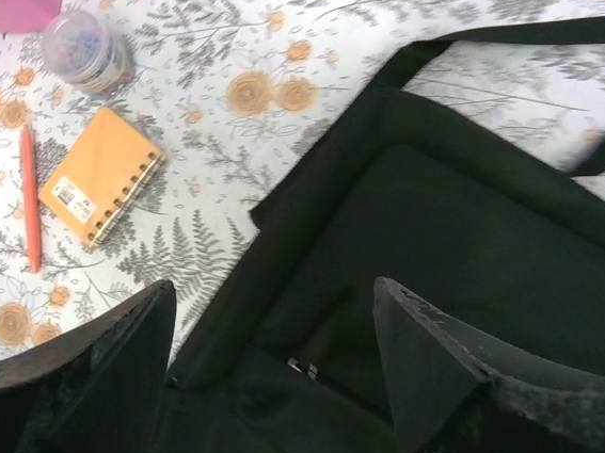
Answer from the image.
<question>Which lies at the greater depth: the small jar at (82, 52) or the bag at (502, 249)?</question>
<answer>the small jar</answer>
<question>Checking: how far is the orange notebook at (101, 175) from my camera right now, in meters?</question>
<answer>around 0.408m</answer>
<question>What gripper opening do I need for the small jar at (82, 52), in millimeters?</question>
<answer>around 71mm</answer>
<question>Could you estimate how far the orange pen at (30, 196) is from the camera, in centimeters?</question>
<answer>around 42.8cm</answer>
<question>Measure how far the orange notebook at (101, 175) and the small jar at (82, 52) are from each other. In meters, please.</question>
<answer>around 0.102m</answer>
